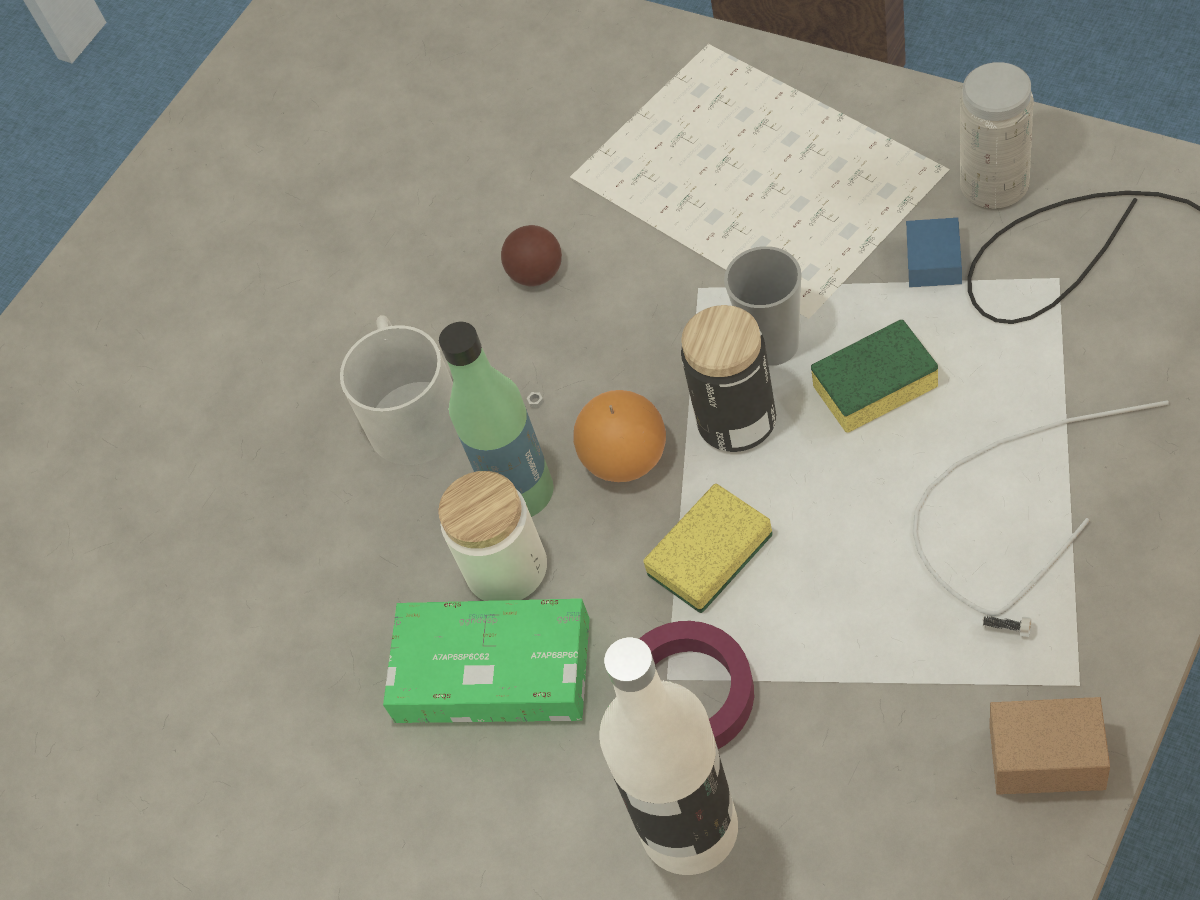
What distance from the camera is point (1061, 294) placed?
5.155ft

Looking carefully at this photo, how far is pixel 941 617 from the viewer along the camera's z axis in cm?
143.1

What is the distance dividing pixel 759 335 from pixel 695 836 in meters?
0.409

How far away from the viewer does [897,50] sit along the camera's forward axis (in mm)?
2918

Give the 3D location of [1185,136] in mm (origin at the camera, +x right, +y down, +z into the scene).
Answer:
(918, -492, 2804)

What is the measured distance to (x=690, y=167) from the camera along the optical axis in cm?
172.5

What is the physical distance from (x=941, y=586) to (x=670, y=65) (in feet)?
2.120

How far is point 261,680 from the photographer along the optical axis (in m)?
1.507

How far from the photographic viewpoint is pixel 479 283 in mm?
1695

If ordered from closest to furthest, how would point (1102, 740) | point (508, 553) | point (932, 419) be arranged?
point (1102, 740), point (508, 553), point (932, 419)

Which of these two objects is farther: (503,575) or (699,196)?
(699,196)

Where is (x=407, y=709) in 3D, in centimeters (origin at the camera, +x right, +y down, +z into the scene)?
(-15.5, 20.9, 143.9)

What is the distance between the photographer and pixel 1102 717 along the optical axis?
131.6 cm

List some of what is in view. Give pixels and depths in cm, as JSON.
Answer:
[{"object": "box", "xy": [488, 661], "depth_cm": 143.8}, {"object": "mug", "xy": [396, 381], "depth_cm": 163.3}]

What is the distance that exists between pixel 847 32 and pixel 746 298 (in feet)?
4.744

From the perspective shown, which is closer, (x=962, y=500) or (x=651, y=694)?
(x=651, y=694)

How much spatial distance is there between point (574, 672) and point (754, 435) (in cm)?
26.4

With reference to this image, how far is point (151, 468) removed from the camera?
1.645 metres
